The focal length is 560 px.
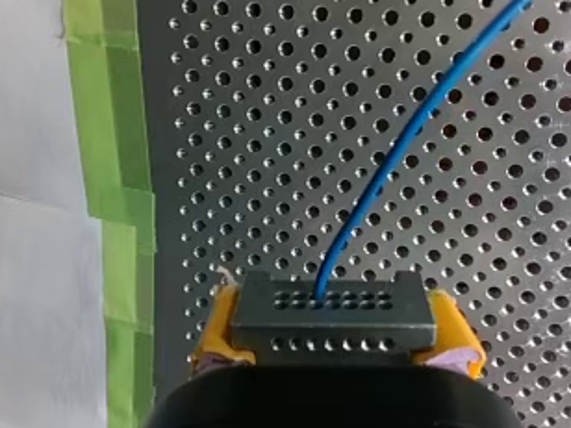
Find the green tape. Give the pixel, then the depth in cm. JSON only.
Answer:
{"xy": [104, 156], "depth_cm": 39.3}

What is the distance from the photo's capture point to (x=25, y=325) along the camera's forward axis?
476 millimetres

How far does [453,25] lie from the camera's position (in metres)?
0.305

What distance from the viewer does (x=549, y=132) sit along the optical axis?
308 mm

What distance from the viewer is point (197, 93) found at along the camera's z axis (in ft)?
1.178

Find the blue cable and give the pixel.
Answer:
(412, 128)

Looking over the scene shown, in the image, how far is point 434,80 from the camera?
31.7cm

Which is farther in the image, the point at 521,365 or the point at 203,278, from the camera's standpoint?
the point at 203,278

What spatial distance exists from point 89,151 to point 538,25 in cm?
29.3

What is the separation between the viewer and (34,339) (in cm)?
47.9

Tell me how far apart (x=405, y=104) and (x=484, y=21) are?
0.200 ft

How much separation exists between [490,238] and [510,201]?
0.026 meters

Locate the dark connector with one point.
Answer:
(334, 314)

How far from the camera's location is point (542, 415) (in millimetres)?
367

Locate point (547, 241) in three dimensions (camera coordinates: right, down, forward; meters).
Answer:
(0.158, 0.017, 0.328)

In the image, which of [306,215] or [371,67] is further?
[306,215]

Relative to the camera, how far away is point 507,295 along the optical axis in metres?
0.346

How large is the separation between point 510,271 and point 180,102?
0.234 m

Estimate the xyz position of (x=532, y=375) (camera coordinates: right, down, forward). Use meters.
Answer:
(0.164, 0.107, 0.359)

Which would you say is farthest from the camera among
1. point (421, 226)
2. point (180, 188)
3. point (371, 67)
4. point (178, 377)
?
point (178, 377)
